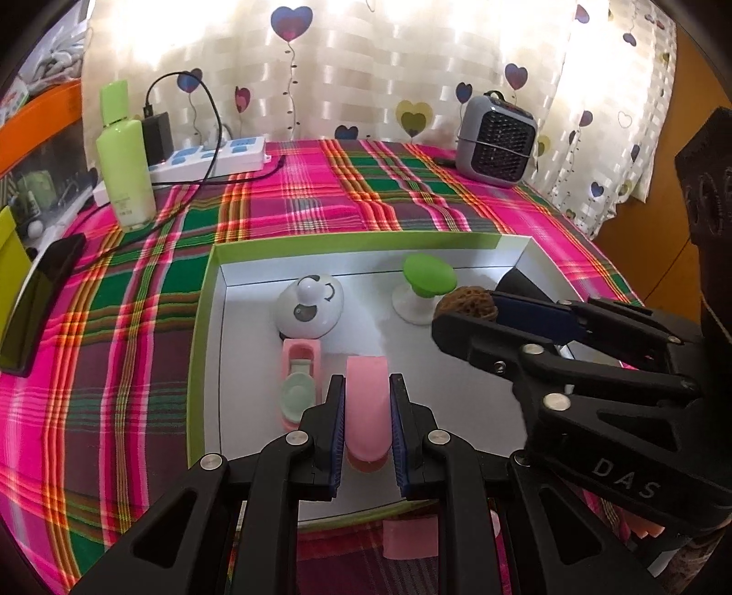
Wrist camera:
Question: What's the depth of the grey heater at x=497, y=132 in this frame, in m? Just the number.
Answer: 0.293

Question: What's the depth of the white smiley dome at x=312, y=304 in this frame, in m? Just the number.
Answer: 0.142

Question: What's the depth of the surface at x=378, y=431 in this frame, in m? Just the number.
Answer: 0.096

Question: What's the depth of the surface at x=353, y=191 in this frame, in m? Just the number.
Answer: 0.273

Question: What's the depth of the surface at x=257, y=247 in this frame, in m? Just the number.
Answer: 0.153

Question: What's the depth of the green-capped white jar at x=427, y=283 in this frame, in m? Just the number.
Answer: 0.152

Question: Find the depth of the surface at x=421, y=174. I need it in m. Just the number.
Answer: 0.337

